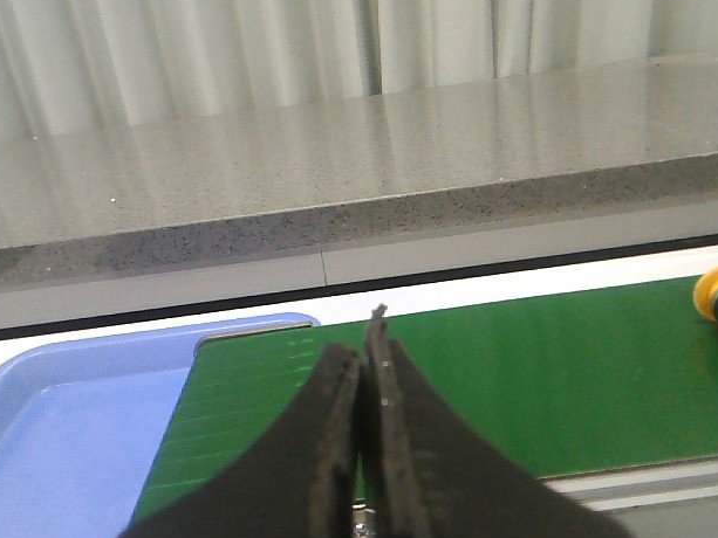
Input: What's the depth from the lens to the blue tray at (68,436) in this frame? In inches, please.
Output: Estimated at 16.5 inches.
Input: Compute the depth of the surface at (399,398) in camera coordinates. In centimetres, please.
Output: About 8.8 centimetres from the camera.
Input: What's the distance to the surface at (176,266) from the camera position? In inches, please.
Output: 21.5 inches or so.
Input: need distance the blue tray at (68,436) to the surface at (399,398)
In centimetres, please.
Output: 40.6 centimetres or so.
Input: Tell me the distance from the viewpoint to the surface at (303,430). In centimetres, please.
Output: Approximately 8.0 centimetres.
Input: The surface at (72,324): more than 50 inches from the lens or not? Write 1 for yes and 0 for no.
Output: 0
